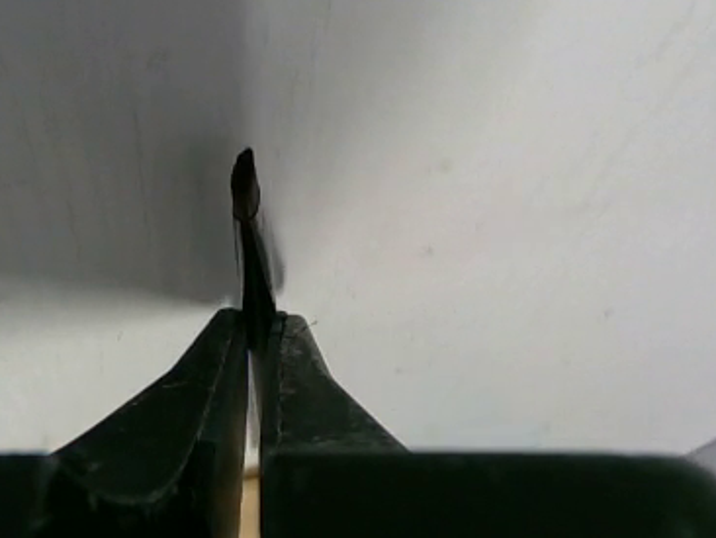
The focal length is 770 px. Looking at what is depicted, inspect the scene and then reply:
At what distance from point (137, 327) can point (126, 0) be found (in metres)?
0.083

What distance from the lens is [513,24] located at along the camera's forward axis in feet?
0.347

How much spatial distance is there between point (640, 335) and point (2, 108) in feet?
0.689

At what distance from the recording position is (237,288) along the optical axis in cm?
15.0

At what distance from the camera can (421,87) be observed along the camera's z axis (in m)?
0.112

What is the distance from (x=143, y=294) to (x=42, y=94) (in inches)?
2.20

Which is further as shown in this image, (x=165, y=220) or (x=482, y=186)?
(x=482, y=186)

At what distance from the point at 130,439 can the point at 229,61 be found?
4.8cm

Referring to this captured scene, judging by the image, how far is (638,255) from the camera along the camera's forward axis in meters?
0.191

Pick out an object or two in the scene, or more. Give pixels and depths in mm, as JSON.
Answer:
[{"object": "thin black pencil", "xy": [247, 220], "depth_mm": 124}]

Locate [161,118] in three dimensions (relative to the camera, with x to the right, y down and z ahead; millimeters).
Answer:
(-27, -20, 101)

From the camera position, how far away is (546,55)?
114 mm

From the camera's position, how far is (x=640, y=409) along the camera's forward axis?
34.8 centimetres

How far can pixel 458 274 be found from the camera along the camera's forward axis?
0.565ft

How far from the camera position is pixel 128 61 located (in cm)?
9.1

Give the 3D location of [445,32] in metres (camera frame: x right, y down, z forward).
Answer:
(0.012, -0.032, 0.103)

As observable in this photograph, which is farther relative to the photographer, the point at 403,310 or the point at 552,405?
the point at 552,405

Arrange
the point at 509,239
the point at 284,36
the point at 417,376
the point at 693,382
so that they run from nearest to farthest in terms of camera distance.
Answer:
the point at 284,36
the point at 509,239
the point at 417,376
the point at 693,382
